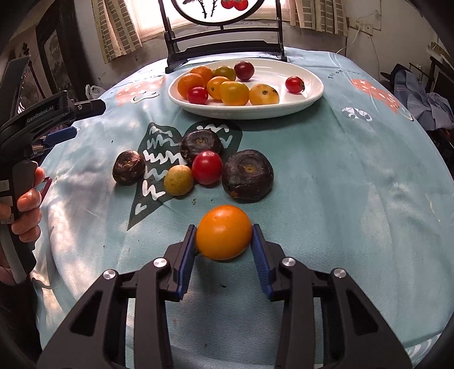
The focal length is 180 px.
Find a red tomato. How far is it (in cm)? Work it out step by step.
Position in the image: (206, 167)
Opposite edges: (202, 151), (211, 184)
Size in the image = √((211 - 202)² + (184 - 151)²) = 34 px
Real size ≈ 2.9 cm
Depth = focal length · real size / size in the image = 180 · 2.9 / 34 = 15.4 cm
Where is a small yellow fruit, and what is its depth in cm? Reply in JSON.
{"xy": [178, 180], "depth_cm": 14.6}
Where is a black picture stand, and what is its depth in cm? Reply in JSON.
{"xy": [224, 49], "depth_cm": 41.5}
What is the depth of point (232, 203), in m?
0.147
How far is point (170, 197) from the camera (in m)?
0.159
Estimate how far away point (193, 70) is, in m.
0.257
